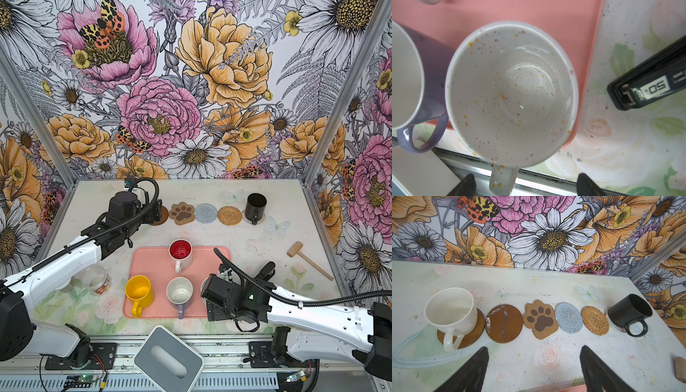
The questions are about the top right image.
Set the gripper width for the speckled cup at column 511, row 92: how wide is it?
About 8.7 cm.

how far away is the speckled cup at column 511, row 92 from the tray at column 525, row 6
About 10.3 cm.

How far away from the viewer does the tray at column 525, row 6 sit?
About 15.9 cm.

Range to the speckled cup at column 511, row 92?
About 16.5 cm.

